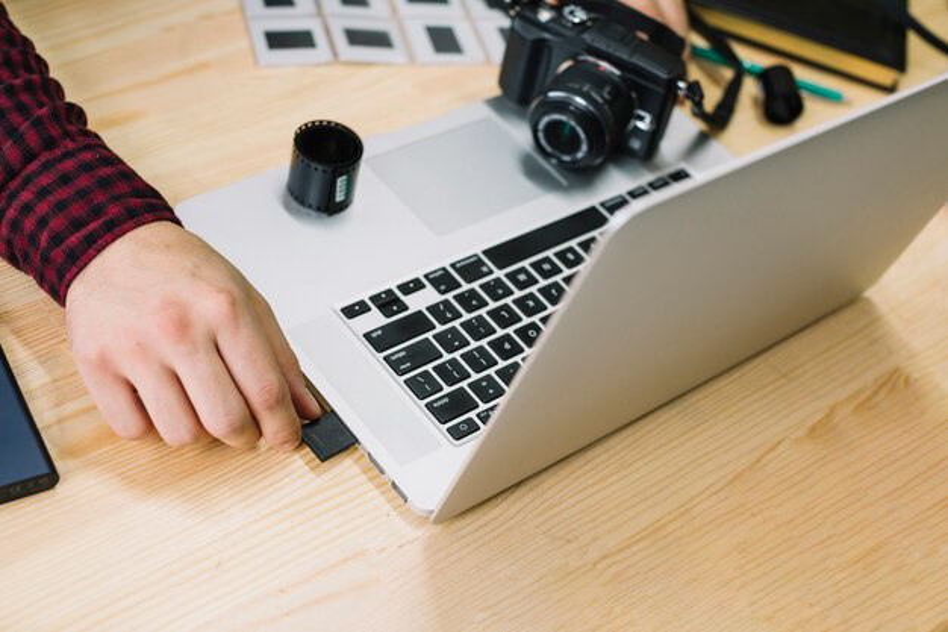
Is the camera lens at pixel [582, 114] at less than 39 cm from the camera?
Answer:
No.
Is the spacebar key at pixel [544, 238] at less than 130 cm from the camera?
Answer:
Yes.
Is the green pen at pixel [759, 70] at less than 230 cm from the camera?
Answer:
Yes.
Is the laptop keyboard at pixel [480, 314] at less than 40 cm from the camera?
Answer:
No.
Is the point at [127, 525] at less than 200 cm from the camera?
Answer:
Yes.
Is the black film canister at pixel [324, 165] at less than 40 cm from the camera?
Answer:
No.
